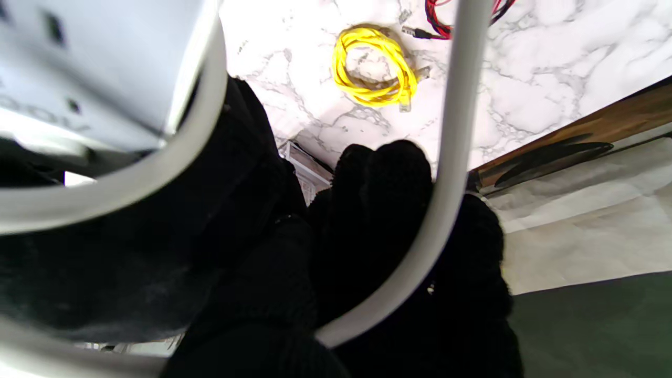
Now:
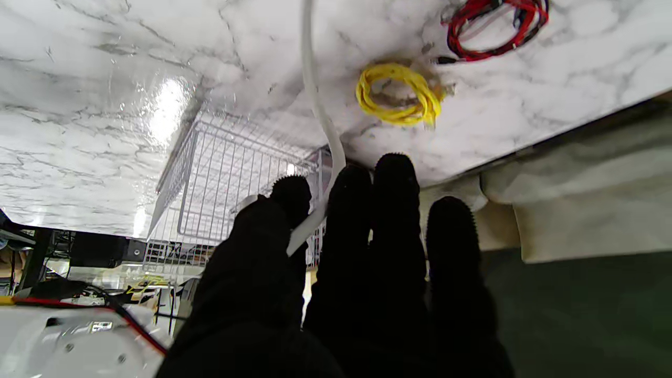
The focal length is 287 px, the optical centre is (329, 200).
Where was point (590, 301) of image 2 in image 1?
[568, 334]
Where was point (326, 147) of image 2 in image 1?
[296, 138]
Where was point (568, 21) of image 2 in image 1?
[533, 3]
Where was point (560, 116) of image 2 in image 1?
[526, 123]
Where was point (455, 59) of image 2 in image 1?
[432, 33]
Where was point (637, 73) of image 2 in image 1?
[593, 76]
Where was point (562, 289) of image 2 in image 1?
[538, 322]
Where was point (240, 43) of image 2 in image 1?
out of view
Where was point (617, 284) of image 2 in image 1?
[592, 314]
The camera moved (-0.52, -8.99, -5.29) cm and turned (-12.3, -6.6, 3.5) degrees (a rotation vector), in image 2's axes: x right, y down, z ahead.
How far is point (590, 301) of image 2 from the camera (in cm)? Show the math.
Same point in image 1: (568, 334)
Lens distortion: small
Without the rotation = (568, 334) rotated by (12.3, 6.6, -3.5) degrees = (616, 259)
Disparity in y = 259 − 301 = -42 px
Pixels from centre = 259 − 200 = 59 px
Depth = (focal length × move down − pixels from centre × move ahead) ÷ disparity = (287 × (-8.99) − 59 × (-5.29)) ÷ (-42) = (-2580.13 − (-312.11)) ÷ (-42) = -2268.02 ÷ (-42) = 54.0 cm
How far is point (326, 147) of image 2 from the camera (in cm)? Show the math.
Same point in image 1: (296, 138)
Lens distortion: small
Without the rotation = (296, 138) rotated by (12.3, 6.6, -3.5) degrees = (322, 71)
Disparity in y = 71 − 147 = -76 px
Pixels from centre = 71 − 200 = -129 px
Depth = (focal length × move down − pixels from centre × move ahead) ÷ disparity = (287 × (-8.99) − (-129) × (-5.29)) ÷ (-76) = (-2580.13 − 682.41) ÷ (-76) = -3262.54 ÷ (-76) = 42.9 cm
